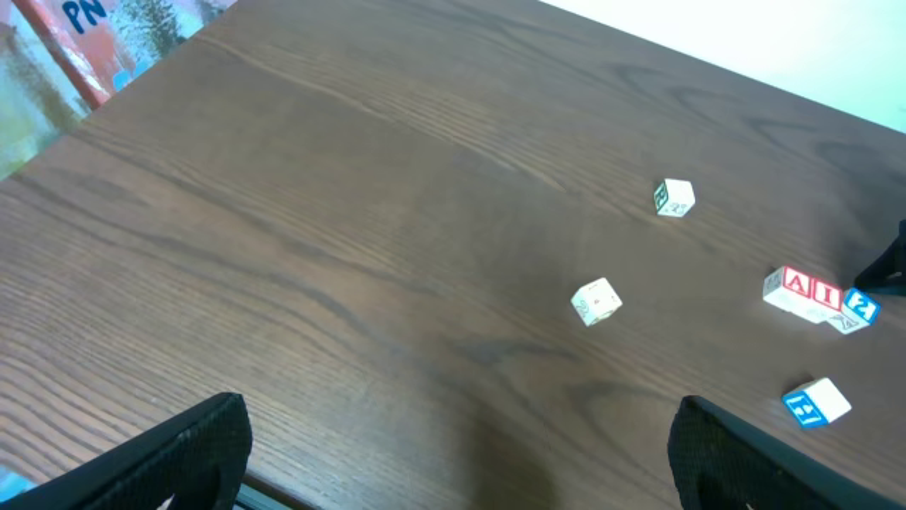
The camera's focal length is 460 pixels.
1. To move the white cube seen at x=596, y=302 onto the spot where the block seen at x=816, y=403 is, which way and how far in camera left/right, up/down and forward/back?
Right by 18.3 centimeters; down by 8.5 centimeters; back by 3.0 centimeters
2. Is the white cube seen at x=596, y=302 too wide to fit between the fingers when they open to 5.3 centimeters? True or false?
False
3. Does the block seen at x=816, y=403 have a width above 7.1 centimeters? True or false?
False
